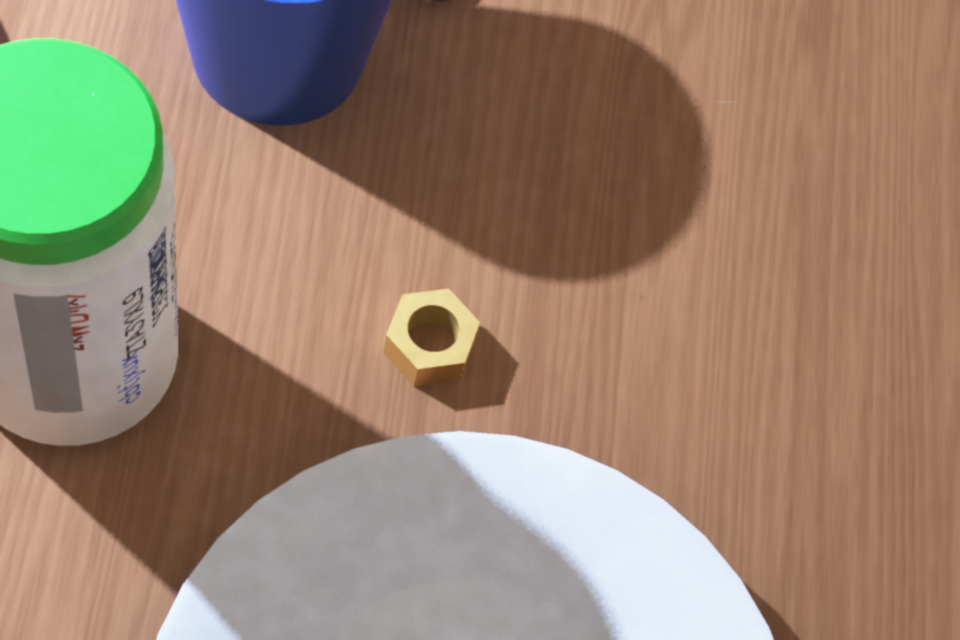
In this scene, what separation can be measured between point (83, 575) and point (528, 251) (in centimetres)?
17.6

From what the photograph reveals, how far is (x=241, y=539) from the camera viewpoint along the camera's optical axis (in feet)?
1.878

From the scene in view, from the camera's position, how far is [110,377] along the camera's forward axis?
0.559 metres

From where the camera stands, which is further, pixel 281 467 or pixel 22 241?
pixel 281 467

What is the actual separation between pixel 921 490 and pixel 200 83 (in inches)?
10.58

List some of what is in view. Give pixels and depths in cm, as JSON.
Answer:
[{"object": "nut", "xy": [440, 315], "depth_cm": 62.7}]

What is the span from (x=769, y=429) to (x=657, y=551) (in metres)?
0.066

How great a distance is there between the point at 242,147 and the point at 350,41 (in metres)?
0.062

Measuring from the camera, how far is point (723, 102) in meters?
0.684

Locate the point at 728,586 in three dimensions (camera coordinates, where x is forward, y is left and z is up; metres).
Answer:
(0.585, -0.073, -0.078)

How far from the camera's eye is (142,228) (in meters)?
0.507

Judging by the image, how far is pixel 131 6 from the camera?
671 mm

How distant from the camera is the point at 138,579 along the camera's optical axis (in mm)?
585

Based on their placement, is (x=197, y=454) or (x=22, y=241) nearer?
(x=22, y=241)

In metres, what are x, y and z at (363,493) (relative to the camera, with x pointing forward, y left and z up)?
(0.587, 0.034, -0.051)

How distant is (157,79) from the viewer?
66.0 cm

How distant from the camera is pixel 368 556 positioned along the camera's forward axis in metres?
0.587
